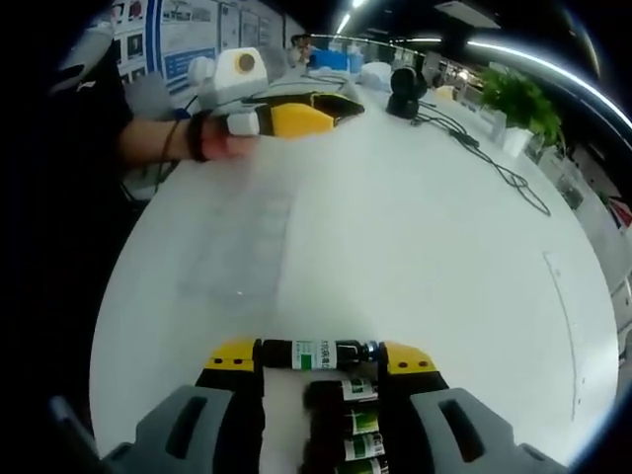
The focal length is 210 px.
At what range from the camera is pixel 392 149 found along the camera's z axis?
0.991 ft

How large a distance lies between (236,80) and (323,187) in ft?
0.52

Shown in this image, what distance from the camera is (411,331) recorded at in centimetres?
13.4

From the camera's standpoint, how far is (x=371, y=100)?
1.692ft

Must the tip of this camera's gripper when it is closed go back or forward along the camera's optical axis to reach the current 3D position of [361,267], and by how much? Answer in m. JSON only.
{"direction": "forward", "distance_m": 0.037}

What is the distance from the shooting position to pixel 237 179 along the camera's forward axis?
0.733 feet

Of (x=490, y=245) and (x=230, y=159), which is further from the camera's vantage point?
(x=230, y=159)

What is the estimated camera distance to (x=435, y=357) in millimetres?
121

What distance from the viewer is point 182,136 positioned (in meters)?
0.21

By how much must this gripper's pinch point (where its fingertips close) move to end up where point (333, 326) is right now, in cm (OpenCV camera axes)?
(-0.7, 0.1, 0.6)

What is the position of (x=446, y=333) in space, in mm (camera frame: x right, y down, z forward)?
(93, 70, 132)

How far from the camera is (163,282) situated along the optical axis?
0.14m

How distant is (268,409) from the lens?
0.310 ft

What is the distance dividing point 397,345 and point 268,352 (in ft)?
0.24

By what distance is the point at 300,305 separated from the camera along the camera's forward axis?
0.462ft

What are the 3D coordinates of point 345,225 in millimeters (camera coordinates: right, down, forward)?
(17, -16, 190)

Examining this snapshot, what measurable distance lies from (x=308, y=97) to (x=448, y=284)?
224mm

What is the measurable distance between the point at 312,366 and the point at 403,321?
7.4cm

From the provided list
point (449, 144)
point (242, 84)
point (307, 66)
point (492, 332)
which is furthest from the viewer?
point (307, 66)

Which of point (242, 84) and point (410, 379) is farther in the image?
point (242, 84)

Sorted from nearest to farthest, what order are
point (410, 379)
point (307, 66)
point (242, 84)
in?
1. point (410, 379)
2. point (242, 84)
3. point (307, 66)

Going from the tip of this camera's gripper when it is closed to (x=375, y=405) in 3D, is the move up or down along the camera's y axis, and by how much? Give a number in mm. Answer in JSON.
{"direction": "down", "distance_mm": 34}

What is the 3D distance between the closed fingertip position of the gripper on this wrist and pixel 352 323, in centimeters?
1.0

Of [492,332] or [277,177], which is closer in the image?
[492,332]

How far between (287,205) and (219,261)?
84 millimetres

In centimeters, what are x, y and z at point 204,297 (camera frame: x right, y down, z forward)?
(-9.2, 4.1, 13.5)

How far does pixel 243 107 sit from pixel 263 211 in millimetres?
108
